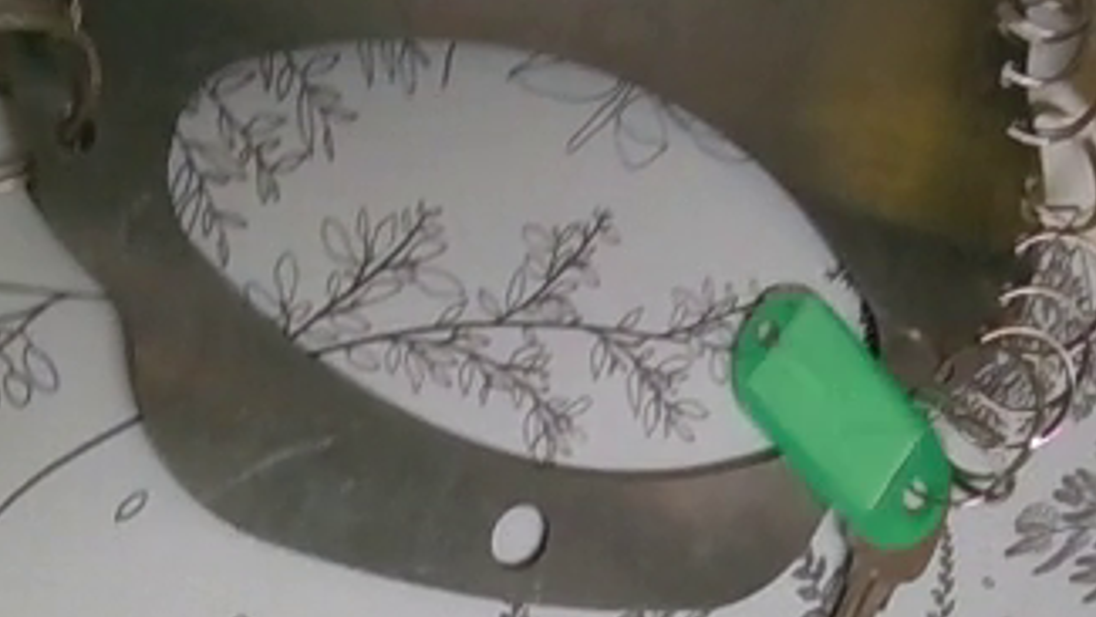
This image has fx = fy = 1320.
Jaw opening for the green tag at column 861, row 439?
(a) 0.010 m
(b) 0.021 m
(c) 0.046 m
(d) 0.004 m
b
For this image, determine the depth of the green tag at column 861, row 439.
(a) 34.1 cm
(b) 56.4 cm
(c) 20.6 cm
c
